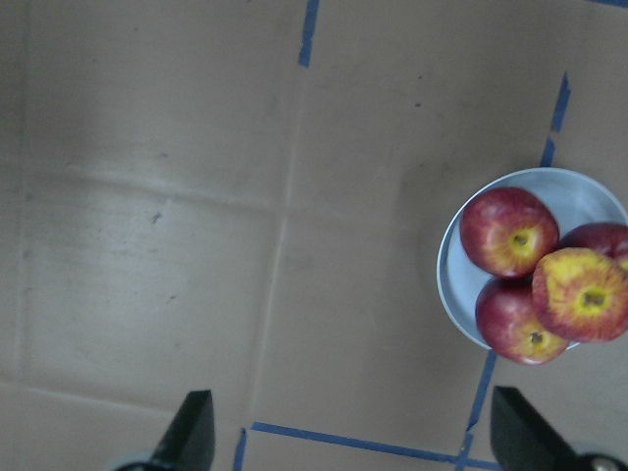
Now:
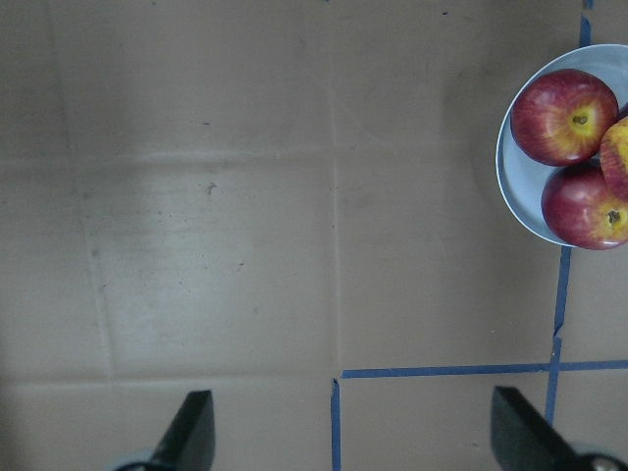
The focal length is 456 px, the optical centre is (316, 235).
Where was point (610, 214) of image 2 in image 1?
[534, 334]
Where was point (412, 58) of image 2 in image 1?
[379, 138]
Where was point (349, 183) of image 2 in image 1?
[294, 243]
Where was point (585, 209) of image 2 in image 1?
[511, 324]
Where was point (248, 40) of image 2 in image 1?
[223, 84]
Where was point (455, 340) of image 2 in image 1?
[368, 416]
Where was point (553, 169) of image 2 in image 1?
[492, 276]
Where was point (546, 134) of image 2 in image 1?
[485, 247]
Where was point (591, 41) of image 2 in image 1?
[551, 163]
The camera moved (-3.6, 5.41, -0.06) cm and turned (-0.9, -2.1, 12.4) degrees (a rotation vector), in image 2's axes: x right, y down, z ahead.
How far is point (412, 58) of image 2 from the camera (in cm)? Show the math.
Same point in image 1: (379, 138)
Lens distortion: small
With the camera's turn undone = (379, 138) rotated by (0.9, 2.1, -12.4) degrees = (373, 117)
Disparity in y = 117 - 58 = 59 px
Pixels from centre = 117 - 235 = -118 px
Depth = (focal length * move down - pixels from centre * move ahead) / disparity = (456 * 5.41 - (-118) * (-0.06)) / 59 = (2466.96 - 7.08) / 59 = 2459.88 / 59 = 41.7 cm
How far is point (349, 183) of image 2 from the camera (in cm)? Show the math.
Same point in image 1: (294, 243)
Lens distortion: small
With the camera's turn undone = (294, 243) rotated by (0.9, 2.1, -12.4) degrees = (312, 239)
Disparity in y = 239 - 183 = 56 px
Pixels from centre = 239 - 235 = 4 px
Depth = (focal length * move down - pixels from centre * move ahead) / disparity = (456 * 5.41 - 4 * (-0.06)) / 56 = (2466.96 - (-0.24)) / 56 = 2467.2 / 56 = 44.1 cm
